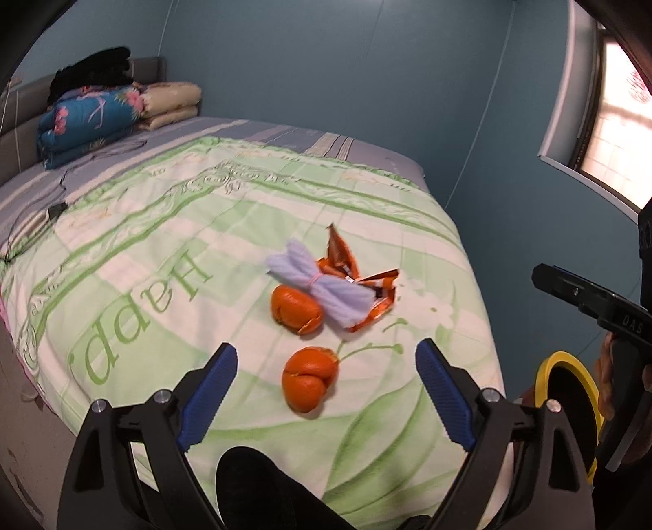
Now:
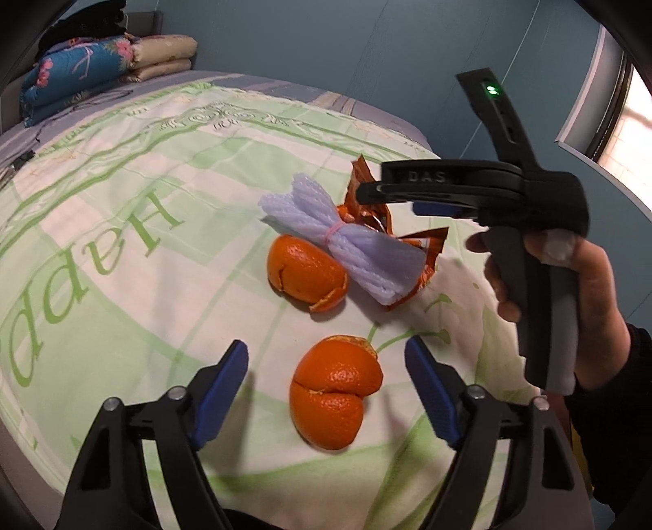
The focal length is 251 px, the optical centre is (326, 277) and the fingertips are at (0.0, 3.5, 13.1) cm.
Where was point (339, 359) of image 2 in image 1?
[308, 357]
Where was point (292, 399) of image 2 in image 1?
[283, 383]
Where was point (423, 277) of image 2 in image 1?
[378, 308]
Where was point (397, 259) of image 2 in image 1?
[356, 298]
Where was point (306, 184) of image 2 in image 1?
[295, 247]
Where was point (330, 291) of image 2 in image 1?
[309, 320]
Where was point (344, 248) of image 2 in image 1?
[320, 292]
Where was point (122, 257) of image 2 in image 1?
[172, 301]
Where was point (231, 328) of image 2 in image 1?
[248, 345]
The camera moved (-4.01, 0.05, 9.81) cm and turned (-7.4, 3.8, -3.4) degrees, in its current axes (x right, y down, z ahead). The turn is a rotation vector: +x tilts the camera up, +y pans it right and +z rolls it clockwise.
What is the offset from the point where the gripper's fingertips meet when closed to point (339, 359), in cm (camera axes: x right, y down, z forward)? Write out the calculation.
In image 1: (308, 357)
Lens distortion: small
Corrected for the turn = (308, 357) rotated by (7.4, -3.8, 3.4) degrees = (288, 321)
Shift in x = 288 - 339 = -51 px
Pixels from centre = 288 - 326 = -38 px
Depth = (focal length * move right - pixels from centre * move ahead) / shift = (251 * (-4.01) - (-38) * 9.81) / (-51) = (-1006.51 - (-372.78)) / (-51) = -633.73 / (-51) = 12.4 cm
Right of the camera: about 0.7 cm
Down from the camera: about 4.3 cm
From the fingertips = (right, down, depth) - fingertips = (0.7, 4.3, 12.4) - (0.0, 3.5, 13.1) = (0.7, 0.8, -0.7) cm
Between the fingers? yes
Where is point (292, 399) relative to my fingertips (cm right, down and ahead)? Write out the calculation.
In image 1: (283, 383)
Lens distortion: small
Corrected for the turn = (283, 383) rotated by (7.4, -3.8, 3.4) degrees = (263, 345)
Shift in y = 345 - 399 = -54 px
Pixels from centre = 345 - 277 = 68 px
Depth = (focal length * move down - pixels from centre * move ahead) / shift = (251 * 0.05 - 68 * 9.81) / (-54) = (12.55 - 667.08) / (-54) = -654.53 / (-54) = 12.1 cm
Right of the camera: about -1.8 cm
Down from the camera: about 6.5 cm
From the fingertips = (right, down, depth) - fingertips = (-1.8, 6.5, 12.1) - (0.0, 3.5, 13.1) = (-1.8, 3.0, -1.0) cm
Between the fingers? no
